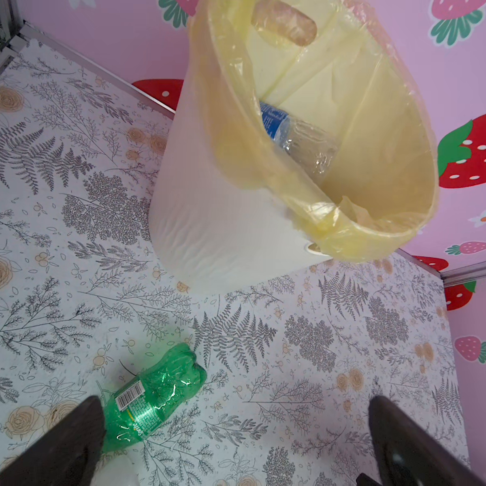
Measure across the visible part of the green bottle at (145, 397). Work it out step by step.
Actual size: about 5.8 cm
Edges: (131, 380), (164, 421)
Size in the image = sqrt((164 - 131)^2 + (421 - 380)^2) = 53 px
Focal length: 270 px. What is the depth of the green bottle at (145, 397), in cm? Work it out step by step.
Distance = focal length * actual size / size in the image = 270 * 5.8 / 53 = 29.5 cm
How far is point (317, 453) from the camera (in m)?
0.457
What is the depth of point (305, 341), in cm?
51.4
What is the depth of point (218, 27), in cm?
17.4
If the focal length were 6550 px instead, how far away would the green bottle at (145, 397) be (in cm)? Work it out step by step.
Distance = focal length * actual size / size in the image = 6550 * 5.8 / 53 = 716.8 cm
